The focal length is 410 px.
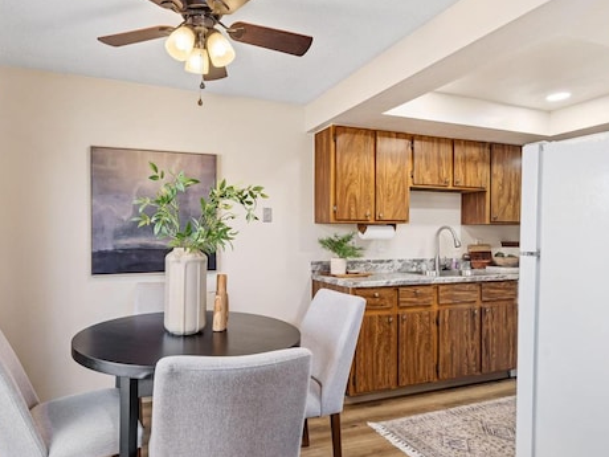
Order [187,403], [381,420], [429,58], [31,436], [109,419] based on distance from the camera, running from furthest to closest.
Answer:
[381,420]
[429,58]
[109,419]
[31,436]
[187,403]

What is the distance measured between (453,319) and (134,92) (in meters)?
3.00

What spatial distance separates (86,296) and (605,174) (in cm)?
289

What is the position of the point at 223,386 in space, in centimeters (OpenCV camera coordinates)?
(-21, 41, 101)

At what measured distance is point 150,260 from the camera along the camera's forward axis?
2850 mm

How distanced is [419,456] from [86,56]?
3058mm

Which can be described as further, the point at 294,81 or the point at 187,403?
the point at 294,81

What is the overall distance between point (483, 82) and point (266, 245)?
200 centimetres

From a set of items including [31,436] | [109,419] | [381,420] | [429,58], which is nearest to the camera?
[31,436]

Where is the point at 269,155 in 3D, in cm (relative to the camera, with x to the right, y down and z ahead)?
(-30, -59, 331)

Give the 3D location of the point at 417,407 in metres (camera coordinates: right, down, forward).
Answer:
(0.82, 1.32, 3.01)

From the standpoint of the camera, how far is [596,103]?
11.9 feet

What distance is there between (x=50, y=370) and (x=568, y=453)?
9.53 ft

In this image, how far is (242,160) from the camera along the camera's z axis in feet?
10.5

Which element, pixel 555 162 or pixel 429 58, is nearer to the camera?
pixel 555 162

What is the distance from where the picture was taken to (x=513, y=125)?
3720 millimetres

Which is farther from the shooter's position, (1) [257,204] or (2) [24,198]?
(1) [257,204]

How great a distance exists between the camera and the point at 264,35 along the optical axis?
5.74ft

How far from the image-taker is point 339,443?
6.58 ft

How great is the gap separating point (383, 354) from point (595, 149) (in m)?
1.94

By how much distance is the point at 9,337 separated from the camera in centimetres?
245

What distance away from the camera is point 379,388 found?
9.97 ft

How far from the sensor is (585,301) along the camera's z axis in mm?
1637
